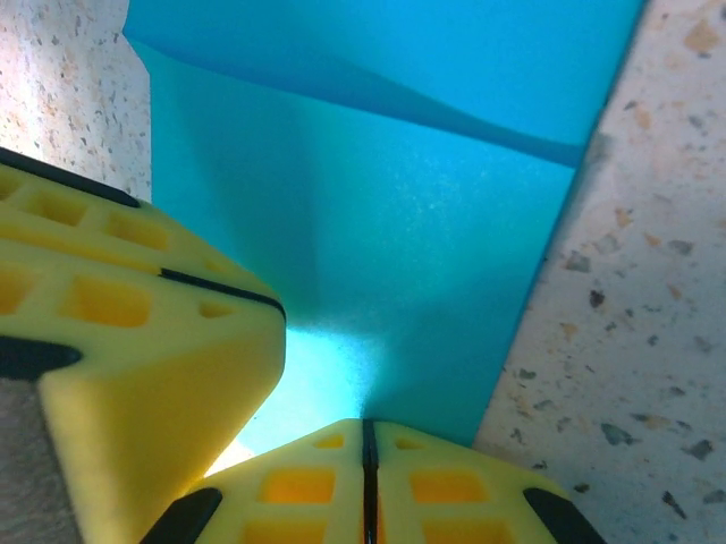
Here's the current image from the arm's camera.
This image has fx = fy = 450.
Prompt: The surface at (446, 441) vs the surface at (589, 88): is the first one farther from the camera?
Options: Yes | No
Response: Yes

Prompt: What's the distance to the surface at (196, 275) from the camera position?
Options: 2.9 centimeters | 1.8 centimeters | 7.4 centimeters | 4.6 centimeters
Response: 7.4 centimeters

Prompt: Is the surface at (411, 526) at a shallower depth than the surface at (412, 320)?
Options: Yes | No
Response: Yes

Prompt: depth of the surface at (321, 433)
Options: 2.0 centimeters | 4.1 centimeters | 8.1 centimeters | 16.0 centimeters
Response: 8.1 centimeters

